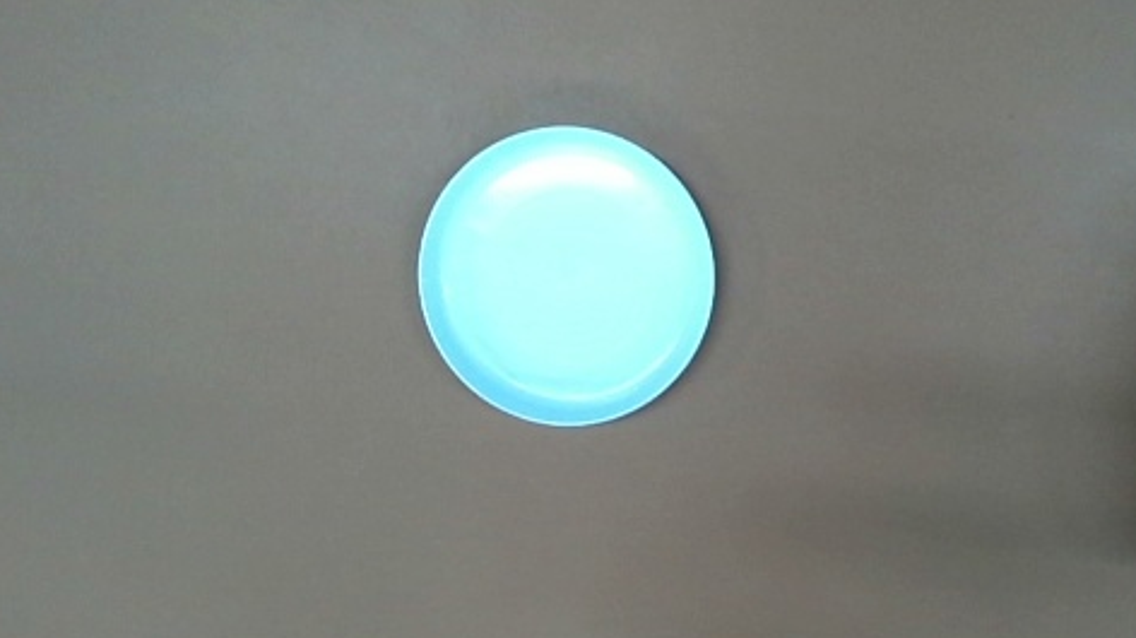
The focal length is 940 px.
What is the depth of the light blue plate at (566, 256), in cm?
58.4
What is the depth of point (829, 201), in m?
0.582
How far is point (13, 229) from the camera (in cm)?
60.9
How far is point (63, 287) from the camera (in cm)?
61.3
